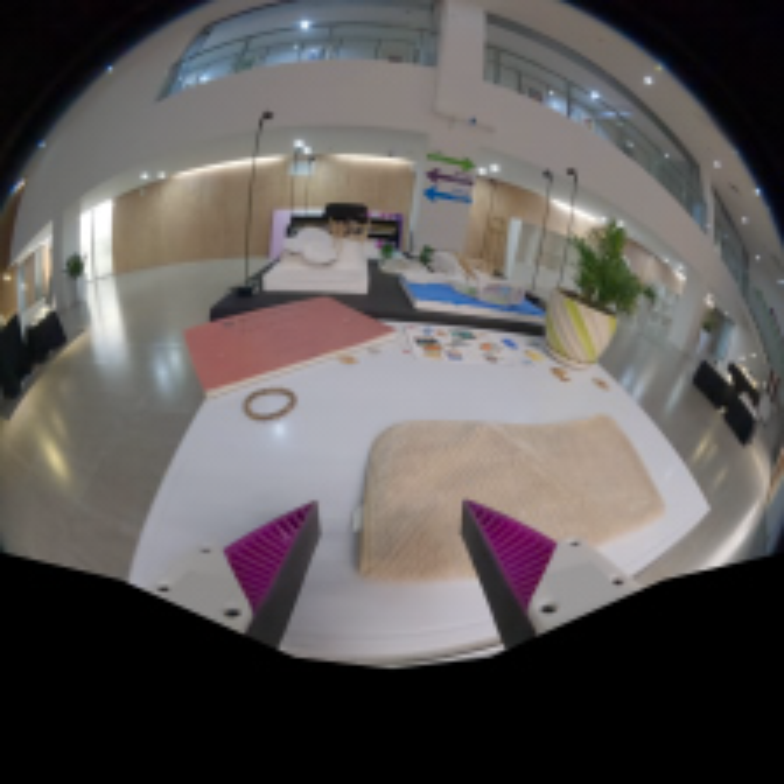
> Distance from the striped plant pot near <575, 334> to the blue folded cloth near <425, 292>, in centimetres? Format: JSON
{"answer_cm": 48.6}
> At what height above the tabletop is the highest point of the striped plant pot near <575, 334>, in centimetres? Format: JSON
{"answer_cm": 13.6}
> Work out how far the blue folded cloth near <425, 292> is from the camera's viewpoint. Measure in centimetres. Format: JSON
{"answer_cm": 90.1}
